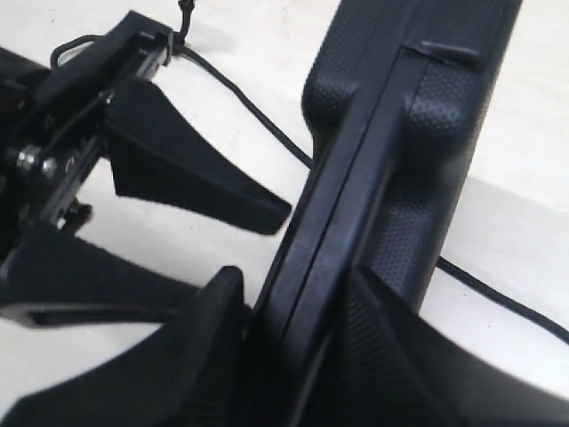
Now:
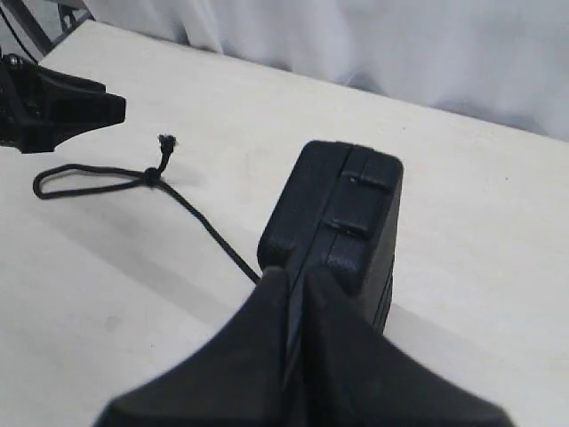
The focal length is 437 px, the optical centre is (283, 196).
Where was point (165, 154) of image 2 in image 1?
[186, 12]
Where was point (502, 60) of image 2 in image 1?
out of view
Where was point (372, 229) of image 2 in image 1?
[486, 55]
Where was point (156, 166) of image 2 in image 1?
[178, 30]
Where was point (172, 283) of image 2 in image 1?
hidden
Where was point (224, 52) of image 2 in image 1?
out of view
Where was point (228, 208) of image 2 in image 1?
[266, 76]
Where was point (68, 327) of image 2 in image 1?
[101, 213]
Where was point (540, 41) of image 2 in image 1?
out of view
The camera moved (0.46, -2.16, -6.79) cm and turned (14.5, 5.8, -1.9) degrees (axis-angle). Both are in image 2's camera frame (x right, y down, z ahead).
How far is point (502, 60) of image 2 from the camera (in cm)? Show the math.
Same point in image 1: out of view, so can't triangulate
Estimated depth ≈ 45.3 cm
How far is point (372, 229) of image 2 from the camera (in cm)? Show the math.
Same point in image 1: (486, 55)
Lens distortion: small
Without the rotation = (486, 55) rotated by (-14.5, -5.8, 1.9) degrees = (429, 179)
Parallax in x = 429 - 372 = 57 px
Pixels from centre = 429 - 283 = 146 px
Depth = (focal length · move right - pixels from centre · move ahead) / parallax = (437 · 0.46 - 146 · (-6.79)) / 57 = (201.02 - (-991.34)) / 57 = 1192.36 / 57 = 20.9 cm
